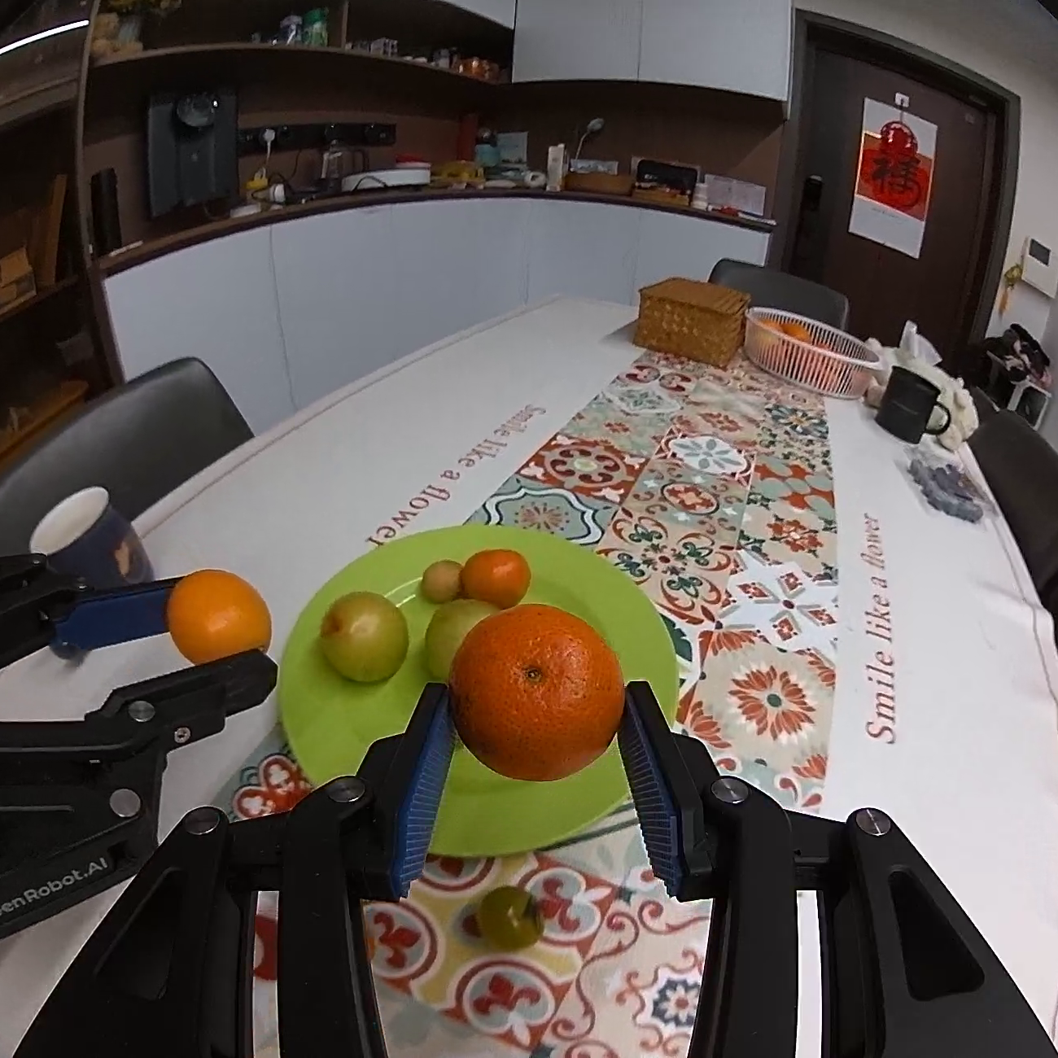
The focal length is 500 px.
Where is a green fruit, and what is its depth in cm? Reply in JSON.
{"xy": [364, 630], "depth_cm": 24.0}
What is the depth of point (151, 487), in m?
0.416
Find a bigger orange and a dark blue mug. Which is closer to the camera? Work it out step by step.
Bigger orange: pixel (535, 681), depth ≈ 10.2 cm
Dark blue mug: pixel (111, 553), depth ≈ 25.4 cm
Comparison: 10.2 < 25.4
Answer: bigger orange
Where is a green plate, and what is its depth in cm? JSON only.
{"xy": [332, 718], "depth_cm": 23.8}
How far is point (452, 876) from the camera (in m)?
0.195
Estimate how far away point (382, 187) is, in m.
0.998
